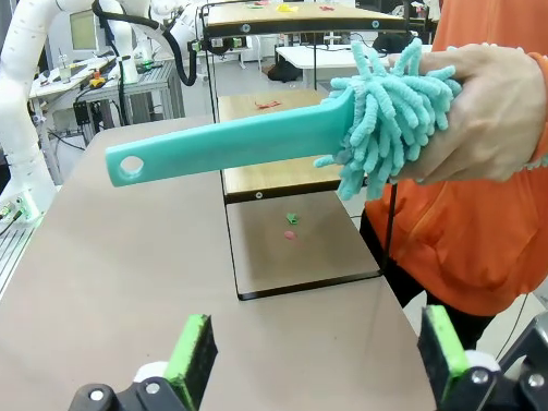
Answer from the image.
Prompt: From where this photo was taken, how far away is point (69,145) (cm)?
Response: 240.2

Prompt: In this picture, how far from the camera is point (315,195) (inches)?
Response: 28.9

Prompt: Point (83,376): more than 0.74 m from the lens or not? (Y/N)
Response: N

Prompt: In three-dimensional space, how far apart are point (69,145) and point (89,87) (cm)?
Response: 42.2

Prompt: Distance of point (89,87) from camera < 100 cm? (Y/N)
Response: N

